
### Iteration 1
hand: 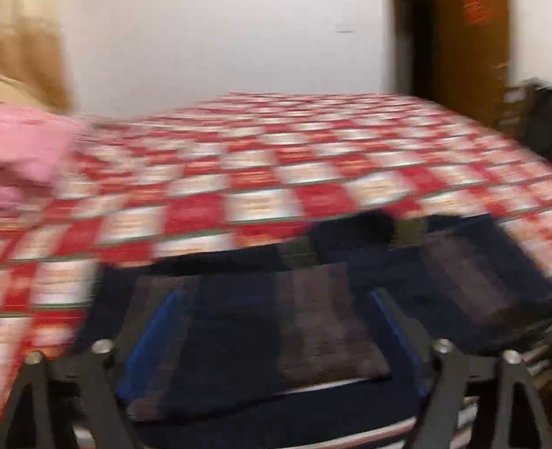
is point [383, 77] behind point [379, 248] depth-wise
yes


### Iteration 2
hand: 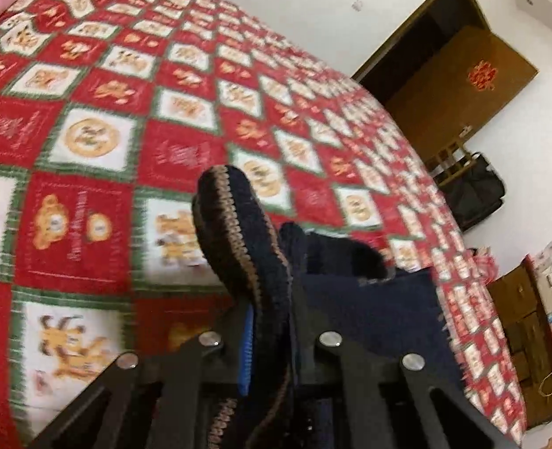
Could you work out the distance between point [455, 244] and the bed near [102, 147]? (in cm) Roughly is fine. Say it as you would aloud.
ninety centimetres

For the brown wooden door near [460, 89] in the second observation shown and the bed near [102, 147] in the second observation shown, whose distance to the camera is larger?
the brown wooden door

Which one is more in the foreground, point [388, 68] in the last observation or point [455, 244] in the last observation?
point [455, 244] in the last observation

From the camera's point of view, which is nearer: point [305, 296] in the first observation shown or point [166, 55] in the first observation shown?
point [305, 296] in the first observation shown

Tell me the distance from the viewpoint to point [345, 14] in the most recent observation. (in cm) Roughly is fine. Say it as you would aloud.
one hundred fifty-four centimetres

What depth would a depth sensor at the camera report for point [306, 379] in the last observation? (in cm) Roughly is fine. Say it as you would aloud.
six centimetres

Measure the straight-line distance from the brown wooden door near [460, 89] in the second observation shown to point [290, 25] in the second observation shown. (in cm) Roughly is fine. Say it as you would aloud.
one hundred seventy-four centimetres

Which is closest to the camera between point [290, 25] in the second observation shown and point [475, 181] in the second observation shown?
point [290, 25] in the second observation shown

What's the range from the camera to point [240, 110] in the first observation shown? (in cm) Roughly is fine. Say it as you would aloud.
ninety-four centimetres

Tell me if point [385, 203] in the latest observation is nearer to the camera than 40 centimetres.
no

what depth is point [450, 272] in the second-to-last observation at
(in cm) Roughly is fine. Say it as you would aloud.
twenty-five centimetres

